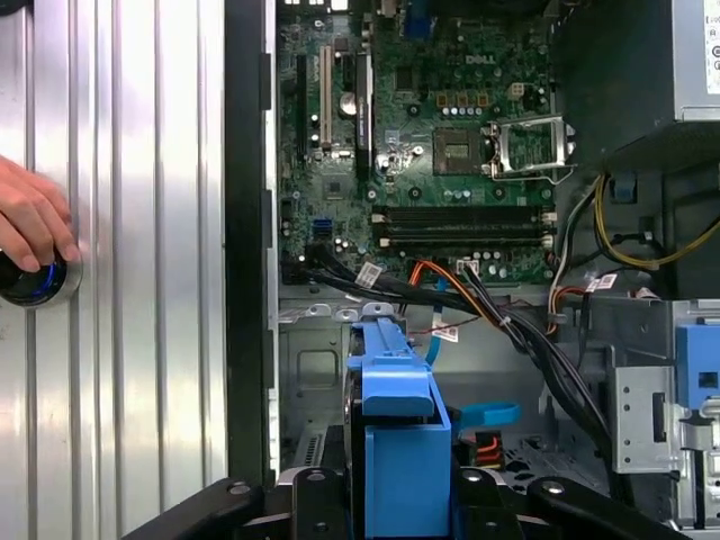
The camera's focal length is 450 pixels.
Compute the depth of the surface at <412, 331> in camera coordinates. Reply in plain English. Depth: 41.4 cm.
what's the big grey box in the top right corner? That's the computer's power supply.
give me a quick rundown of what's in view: An open Dell desktop computer case is seen from above, with a green motherboard, a bundle of cables and a power supply at the upper right. A gripper at the bottom edge has a blue plastic part between its fingers. On the left, a hand rests on a round black device on a ridged metal surface.
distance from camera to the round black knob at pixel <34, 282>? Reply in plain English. Close to 37.7 cm.
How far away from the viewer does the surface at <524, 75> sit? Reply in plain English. Its depth is about 40.5 cm.
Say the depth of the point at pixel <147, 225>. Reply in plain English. About 41.7 cm.
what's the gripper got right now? It's holding a blue plastic bracket or caddy.
